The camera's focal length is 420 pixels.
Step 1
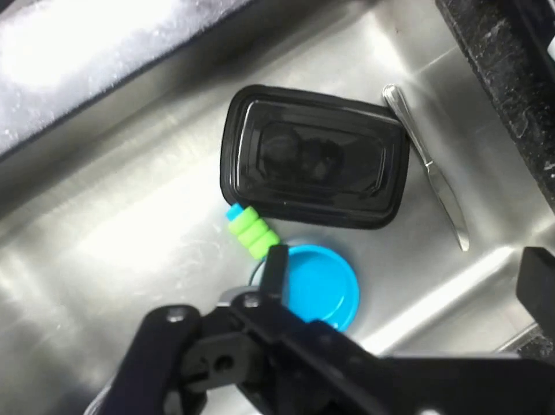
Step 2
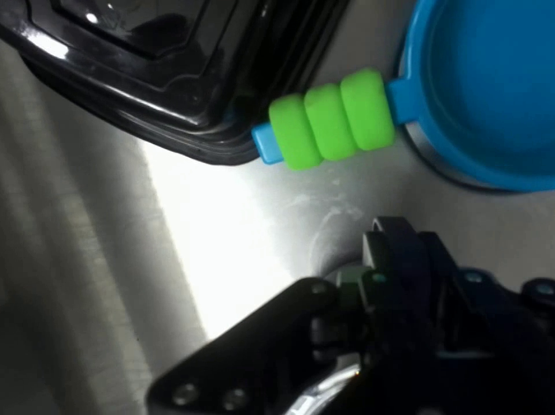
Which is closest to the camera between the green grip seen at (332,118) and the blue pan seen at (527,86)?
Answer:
the green grip
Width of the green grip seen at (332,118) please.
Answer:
about 0.032 metres
